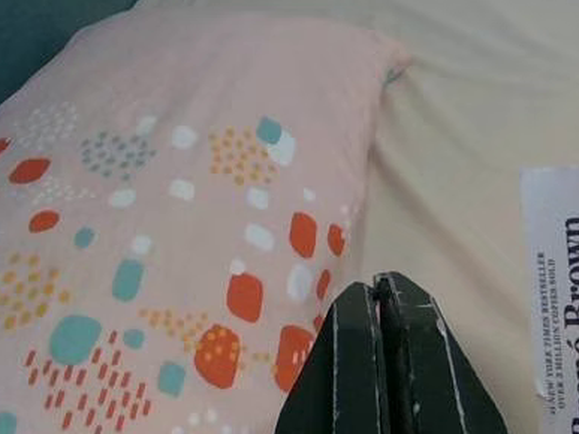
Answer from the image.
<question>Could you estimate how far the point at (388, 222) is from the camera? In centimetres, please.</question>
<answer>55.5 cm</answer>
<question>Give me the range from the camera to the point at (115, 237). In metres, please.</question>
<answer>0.405 m</answer>
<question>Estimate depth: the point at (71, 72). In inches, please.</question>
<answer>21.8 in</answer>
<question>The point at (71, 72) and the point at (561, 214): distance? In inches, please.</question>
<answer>17.5 in</answer>
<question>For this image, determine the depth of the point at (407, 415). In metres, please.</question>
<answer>0.075 m</answer>
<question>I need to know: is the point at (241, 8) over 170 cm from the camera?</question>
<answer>no</answer>
